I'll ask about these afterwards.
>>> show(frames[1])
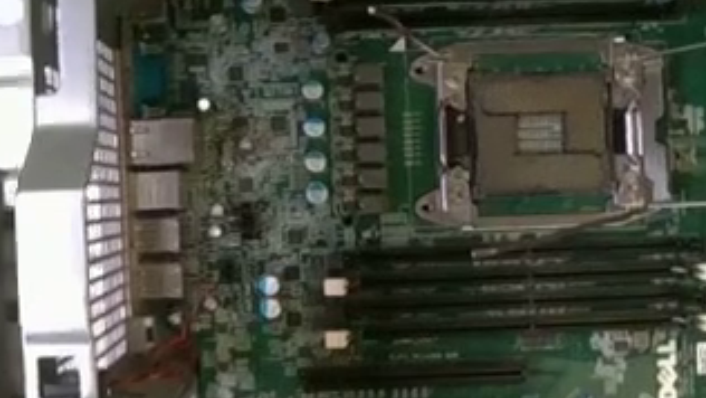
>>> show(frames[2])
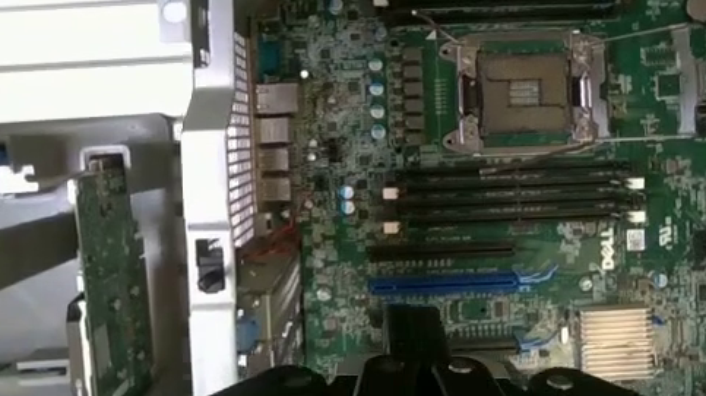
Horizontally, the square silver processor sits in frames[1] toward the right.
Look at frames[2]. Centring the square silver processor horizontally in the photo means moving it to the left.
